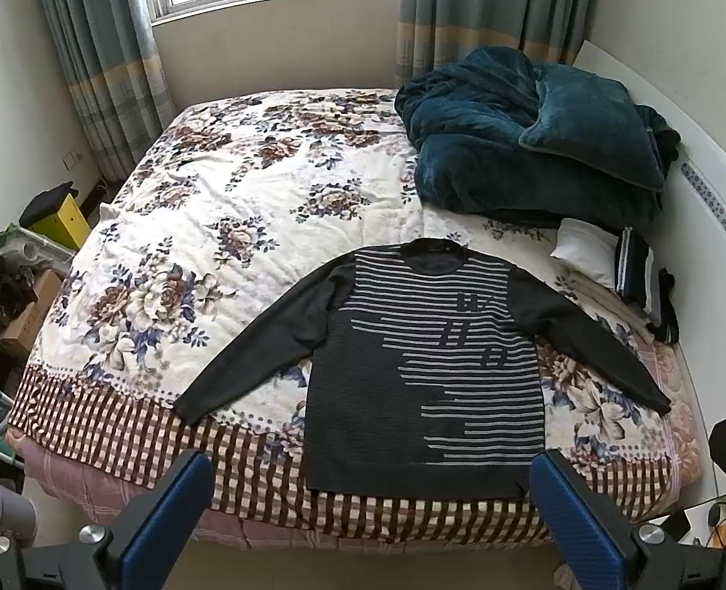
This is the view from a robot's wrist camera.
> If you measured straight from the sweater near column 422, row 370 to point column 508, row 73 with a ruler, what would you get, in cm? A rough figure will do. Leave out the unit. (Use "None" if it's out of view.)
77
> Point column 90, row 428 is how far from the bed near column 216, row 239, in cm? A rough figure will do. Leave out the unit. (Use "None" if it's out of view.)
44
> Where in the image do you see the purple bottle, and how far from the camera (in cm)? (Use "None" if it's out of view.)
None
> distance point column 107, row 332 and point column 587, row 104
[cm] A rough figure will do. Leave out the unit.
94
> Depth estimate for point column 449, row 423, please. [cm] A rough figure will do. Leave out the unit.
41
